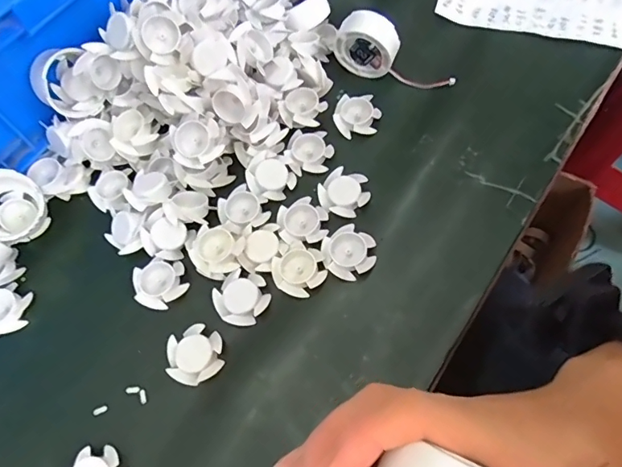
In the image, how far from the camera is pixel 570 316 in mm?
252

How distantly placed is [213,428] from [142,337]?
9.0 centimetres

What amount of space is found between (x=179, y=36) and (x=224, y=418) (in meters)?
0.29

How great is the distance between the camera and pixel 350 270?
1.148 ft

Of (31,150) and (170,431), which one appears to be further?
(31,150)

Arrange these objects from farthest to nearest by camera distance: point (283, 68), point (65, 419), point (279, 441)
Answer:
point (283, 68) → point (65, 419) → point (279, 441)

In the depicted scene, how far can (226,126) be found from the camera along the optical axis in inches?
14.92

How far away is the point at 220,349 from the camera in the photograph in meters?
0.34

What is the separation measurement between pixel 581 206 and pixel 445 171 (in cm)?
64.0

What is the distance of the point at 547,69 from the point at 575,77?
0.082 feet

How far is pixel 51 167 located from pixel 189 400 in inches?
9.10

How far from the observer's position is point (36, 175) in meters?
0.41

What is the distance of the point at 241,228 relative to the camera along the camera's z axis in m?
0.38

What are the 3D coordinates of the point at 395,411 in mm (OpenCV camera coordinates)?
(32, 67, 174)

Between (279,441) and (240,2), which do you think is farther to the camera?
(240,2)

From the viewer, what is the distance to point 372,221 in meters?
0.37

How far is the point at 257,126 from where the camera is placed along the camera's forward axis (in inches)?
14.74

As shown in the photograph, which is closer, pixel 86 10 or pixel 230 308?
pixel 230 308

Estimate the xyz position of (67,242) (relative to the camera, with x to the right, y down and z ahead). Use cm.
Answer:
(-20.6, 0.8, 40.2)

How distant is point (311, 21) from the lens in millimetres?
426

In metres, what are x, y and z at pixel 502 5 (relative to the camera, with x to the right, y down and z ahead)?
(0.183, -0.218, 0.437)

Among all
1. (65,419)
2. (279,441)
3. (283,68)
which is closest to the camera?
(279,441)

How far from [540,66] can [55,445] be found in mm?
489
